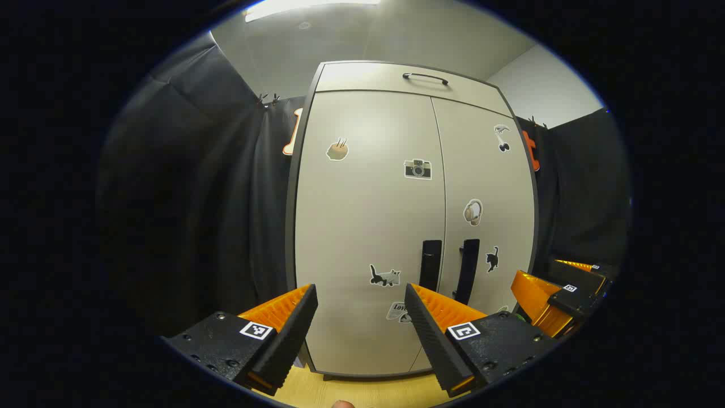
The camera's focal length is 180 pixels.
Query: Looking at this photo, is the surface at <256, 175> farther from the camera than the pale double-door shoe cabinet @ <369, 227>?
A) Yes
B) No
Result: A)
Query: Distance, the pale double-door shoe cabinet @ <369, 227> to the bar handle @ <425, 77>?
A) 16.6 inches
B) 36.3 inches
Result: A)
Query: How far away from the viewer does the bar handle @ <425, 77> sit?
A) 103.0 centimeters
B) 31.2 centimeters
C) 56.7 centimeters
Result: B)
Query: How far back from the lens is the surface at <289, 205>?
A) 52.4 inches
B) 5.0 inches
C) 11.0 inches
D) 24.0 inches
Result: C)
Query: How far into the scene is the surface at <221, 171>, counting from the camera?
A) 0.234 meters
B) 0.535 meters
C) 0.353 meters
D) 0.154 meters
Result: B)
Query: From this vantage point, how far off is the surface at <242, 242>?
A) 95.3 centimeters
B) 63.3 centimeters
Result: B)
